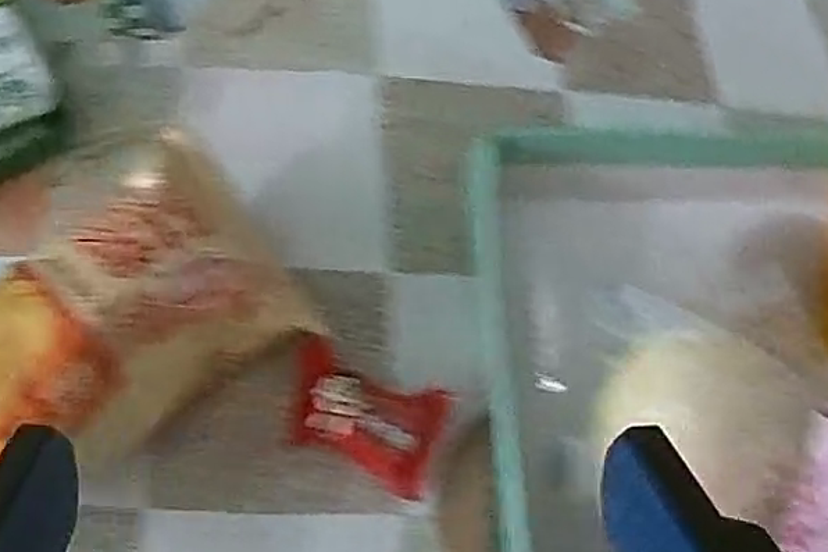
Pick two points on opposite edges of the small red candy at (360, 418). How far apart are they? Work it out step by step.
True size ≈ 3.7 cm
Edges: (294, 390), (435, 450)
Size in pixels = √((435 - 294)² + (450 - 390)²) = 153 px
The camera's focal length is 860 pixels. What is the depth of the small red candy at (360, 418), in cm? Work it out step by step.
Depth = focal length · true size / size in pixels = 860 · 3.7 / 153 = 20.8 cm
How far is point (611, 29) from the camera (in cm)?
28.8
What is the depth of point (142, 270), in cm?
17.9
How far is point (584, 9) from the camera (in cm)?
29.0
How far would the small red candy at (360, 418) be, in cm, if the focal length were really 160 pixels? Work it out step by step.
Depth = focal length · true size / size in pixels = 160 · 3.7 / 153 = 3.9 cm
